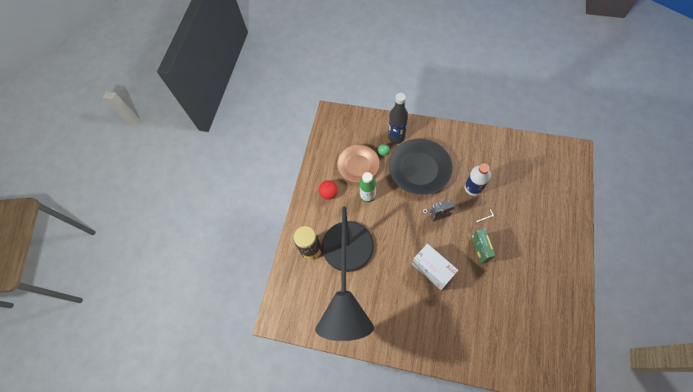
the spot at pixel x=483, y=186 depth from viewpoint:
4.3 feet
the bottle at x=368, y=188 depth:
4.2 feet
the jar at x=307, y=242 depth estimate:
3.9 feet
the spot at pixel x=445, y=109 depth:
8.3 feet
the box at x=441, y=210 z-depth:
4.1 feet
the spot at pixel x=432, y=332 observed depth:
4.0 feet
range to the spot at pixel x=248, y=65:
9.1 feet
